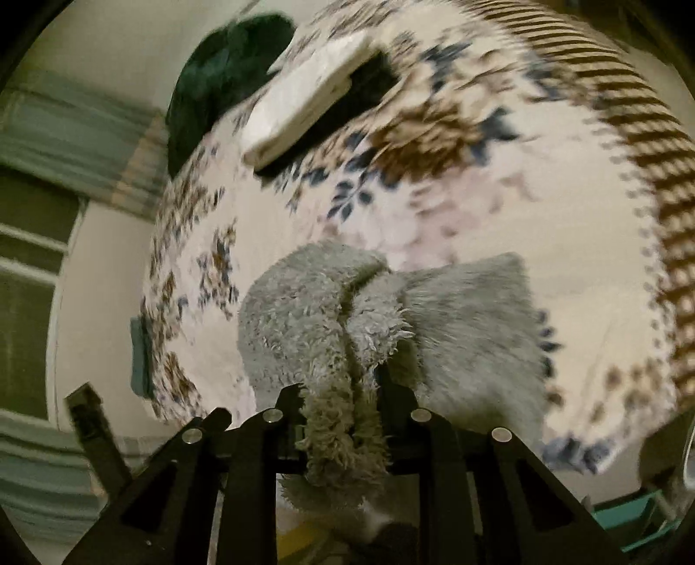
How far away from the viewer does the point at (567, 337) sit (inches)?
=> 4.9 in.
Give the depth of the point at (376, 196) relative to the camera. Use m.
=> 0.244 m.
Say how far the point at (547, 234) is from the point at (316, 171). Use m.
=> 0.261 m.
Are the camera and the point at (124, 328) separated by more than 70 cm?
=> Yes.
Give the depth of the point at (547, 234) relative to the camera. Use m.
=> 0.146 m.
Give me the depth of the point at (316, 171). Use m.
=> 0.304 m.
